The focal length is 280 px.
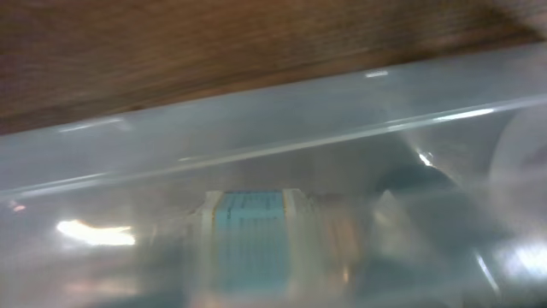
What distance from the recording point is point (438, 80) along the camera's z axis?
0.136m

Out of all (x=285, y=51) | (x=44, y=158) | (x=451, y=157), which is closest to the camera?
(x=285, y=51)

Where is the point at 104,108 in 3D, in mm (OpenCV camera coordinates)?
(-70, -19, 113)

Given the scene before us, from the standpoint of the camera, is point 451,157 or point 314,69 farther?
point 451,157

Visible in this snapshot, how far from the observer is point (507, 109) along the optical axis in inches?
5.73

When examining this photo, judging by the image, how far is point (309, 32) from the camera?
0.355ft

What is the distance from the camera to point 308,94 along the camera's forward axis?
0.133m

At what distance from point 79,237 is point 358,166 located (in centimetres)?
16.4

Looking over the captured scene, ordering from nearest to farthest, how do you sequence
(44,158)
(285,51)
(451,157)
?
1. (285,51)
2. (44,158)
3. (451,157)

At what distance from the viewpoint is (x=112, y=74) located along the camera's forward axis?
0.107 metres

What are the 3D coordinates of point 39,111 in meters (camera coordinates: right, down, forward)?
(-0.095, -0.017, 0.111)

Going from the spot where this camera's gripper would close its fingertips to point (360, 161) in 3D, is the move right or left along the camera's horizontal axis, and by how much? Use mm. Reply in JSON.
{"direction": "right", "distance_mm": 48}

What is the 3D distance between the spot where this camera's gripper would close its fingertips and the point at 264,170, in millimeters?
59

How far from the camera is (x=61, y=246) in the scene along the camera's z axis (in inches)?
6.32

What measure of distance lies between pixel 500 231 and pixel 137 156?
225 millimetres

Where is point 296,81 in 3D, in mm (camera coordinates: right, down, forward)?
(9, -30, 116)

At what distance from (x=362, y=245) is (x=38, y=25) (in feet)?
0.603

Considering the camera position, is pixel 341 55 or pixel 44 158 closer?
pixel 341 55

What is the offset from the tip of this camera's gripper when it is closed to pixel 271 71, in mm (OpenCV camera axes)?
(0, -68, 18)

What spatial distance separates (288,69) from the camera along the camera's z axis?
0.372 feet

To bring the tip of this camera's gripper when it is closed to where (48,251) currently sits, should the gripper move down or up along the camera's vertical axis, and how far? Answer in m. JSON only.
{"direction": "down", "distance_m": 0.023}

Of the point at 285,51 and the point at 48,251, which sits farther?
the point at 48,251

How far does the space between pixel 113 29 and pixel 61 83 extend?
0.030m

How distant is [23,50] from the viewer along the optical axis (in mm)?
101

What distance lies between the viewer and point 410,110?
0.467 feet

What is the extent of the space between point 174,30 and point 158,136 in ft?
0.177

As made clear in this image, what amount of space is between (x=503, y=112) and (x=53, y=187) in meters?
0.241
